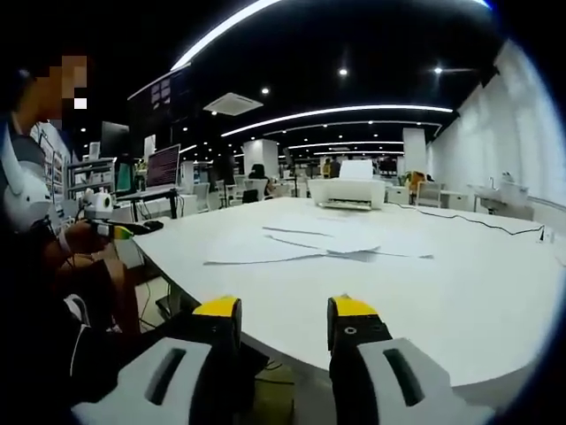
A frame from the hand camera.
The z-distance from the camera to the spot at pixel [169, 224] is 0.68 m.
The distance from the camera to the spot at pixel [382, 169] is 5.36 m.
Between the spot at pixel [442, 245] and the spot at pixel [412, 143], the more distant from the lens is the spot at pixel [412, 143].
Seen from the camera, of the spot at pixel [328, 169] and the spot at pixel [412, 222] the further one is the spot at pixel [328, 169].
Seen from the camera, the spot at pixel [364, 222] lies at a depth of 0.62 m.
